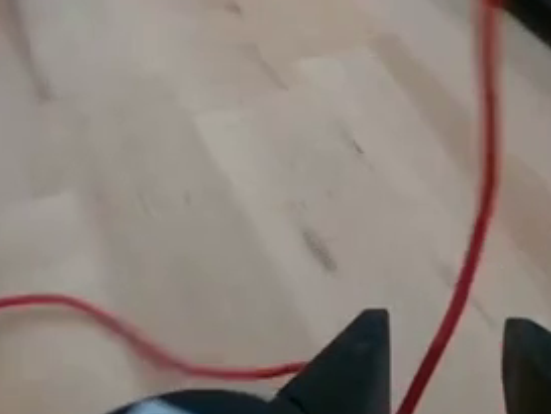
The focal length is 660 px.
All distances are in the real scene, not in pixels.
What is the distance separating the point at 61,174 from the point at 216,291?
69mm

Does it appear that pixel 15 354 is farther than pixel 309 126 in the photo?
No

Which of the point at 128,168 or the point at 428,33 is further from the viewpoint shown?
the point at 428,33

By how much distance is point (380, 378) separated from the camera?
80 millimetres

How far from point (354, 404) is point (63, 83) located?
0.674ft

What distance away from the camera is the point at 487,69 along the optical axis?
9.14 inches

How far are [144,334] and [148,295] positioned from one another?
0.012m

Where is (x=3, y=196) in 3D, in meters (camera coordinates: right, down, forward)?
(-0.079, -0.003, 0.210)

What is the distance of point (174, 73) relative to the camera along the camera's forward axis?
0.248 m

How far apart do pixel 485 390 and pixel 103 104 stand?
16.0 centimetres

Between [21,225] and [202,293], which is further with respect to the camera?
[21,225]

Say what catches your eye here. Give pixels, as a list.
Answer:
- thin red cord (485, 200)

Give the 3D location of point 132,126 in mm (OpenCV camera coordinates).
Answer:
(-46, -27, 229)

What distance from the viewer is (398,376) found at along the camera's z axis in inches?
6.13

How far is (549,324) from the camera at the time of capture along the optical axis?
161mm

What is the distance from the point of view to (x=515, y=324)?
3.84 inches

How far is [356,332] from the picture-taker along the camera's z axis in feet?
0.309

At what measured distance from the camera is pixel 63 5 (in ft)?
0.936
